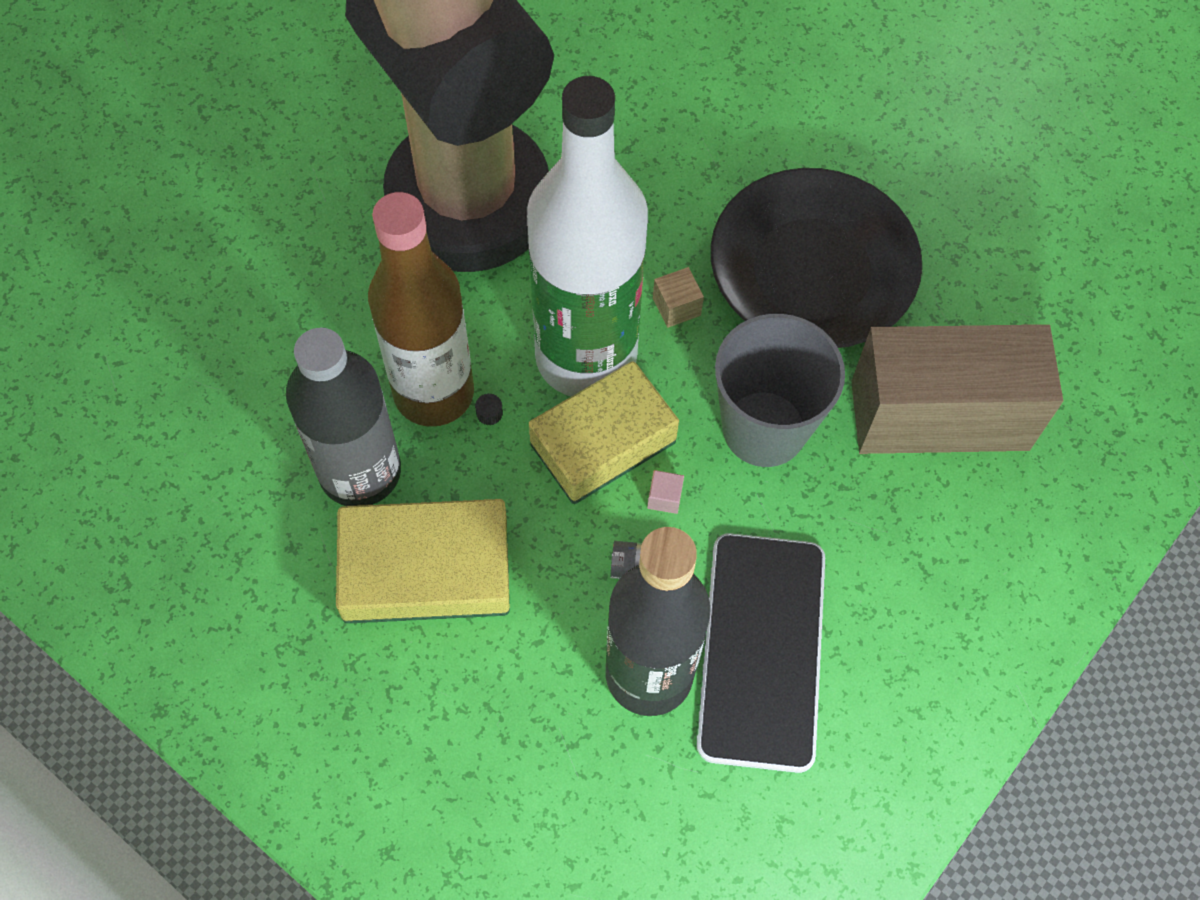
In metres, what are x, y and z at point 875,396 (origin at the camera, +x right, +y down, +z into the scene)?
(0.188, -0.037, 1.001)

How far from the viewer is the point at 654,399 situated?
1035 millimetres

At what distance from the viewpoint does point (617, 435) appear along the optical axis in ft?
3.355

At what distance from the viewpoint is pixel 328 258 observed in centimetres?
112.3

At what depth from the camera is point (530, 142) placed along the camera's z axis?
1127 millimetres

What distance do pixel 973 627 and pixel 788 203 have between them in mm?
357

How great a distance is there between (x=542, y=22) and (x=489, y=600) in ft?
1.699

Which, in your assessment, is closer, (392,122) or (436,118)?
(436,118)

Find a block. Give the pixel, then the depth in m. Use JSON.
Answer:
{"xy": [677, 297], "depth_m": 1.081}

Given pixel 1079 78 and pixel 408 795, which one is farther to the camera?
pixel 1079 78

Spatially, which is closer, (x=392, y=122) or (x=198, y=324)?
(x=198, y=324)

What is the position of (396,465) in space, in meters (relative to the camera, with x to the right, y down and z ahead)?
(-0.143, 0.011, 1.028)

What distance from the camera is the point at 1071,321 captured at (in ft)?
3.636

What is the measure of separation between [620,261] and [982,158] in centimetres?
40.4

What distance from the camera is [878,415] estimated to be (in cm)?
100.2

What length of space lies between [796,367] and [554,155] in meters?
0.278

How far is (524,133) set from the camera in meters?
1.133

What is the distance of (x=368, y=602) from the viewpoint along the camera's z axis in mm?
974
